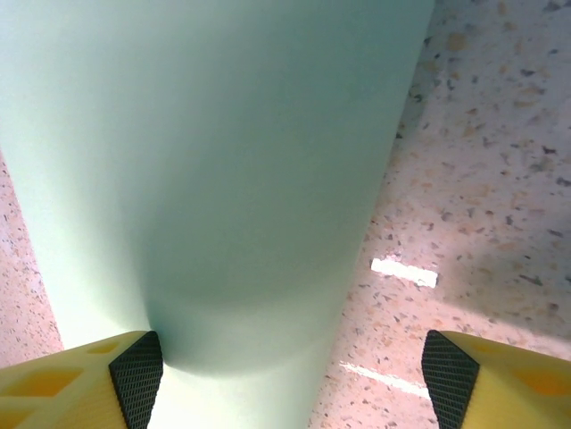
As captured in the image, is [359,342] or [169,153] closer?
[169,153]

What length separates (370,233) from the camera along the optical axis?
0.107m

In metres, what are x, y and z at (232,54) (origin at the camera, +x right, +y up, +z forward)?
(-0.010, 0.031, 0.066)

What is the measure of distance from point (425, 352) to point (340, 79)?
7.2 centimetres

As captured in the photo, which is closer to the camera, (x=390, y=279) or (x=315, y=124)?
(x=315, y=124)

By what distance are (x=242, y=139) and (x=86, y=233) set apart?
0.048 metres

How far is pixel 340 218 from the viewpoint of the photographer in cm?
8.8

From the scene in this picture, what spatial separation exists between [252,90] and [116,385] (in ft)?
0.216

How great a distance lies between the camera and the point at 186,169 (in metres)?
0.075

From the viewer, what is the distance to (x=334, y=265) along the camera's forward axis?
0.096m

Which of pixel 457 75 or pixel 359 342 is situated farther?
pixel 359 342

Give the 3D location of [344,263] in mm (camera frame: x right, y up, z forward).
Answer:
(17, -13, 103)

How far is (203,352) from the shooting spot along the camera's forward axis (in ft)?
0.315

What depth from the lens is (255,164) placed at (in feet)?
0.246

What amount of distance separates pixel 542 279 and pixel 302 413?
101mm

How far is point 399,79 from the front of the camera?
0.272 ft

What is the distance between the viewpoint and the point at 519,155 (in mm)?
82

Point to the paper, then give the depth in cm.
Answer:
(214, 161), 7.4 cm
